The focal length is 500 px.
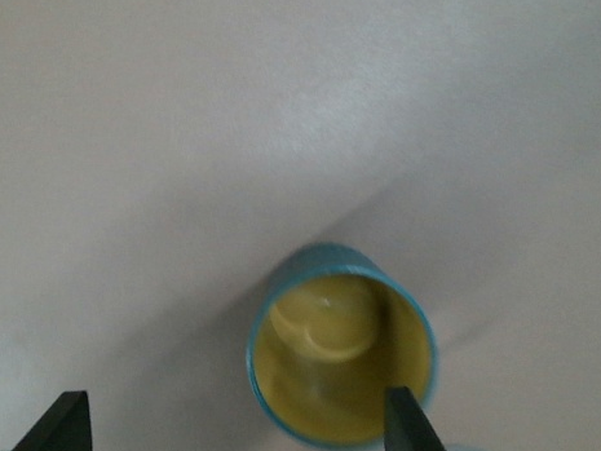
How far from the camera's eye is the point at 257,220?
12.12 inches

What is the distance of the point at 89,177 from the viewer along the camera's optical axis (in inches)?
11.92

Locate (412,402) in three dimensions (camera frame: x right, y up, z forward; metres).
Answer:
(0.030, -0.048, 0.139)

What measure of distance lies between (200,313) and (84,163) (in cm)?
11.8

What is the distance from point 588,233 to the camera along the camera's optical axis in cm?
31.2

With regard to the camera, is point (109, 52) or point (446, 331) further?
point (446, 331)

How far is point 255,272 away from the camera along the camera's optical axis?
31.1cm

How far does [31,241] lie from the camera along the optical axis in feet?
1.006

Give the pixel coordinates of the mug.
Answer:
[341, 344]

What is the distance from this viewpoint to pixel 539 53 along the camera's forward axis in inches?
11.79

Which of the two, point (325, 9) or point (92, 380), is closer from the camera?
point (325, 9)

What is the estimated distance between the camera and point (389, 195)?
0.308 metres

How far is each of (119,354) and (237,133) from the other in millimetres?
160

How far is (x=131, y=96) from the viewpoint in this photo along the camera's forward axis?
0.298 metres

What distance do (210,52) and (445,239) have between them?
0.599 ft

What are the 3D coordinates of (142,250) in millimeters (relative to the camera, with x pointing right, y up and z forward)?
(-99, -15, 309)

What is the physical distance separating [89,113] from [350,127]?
6.30 inches
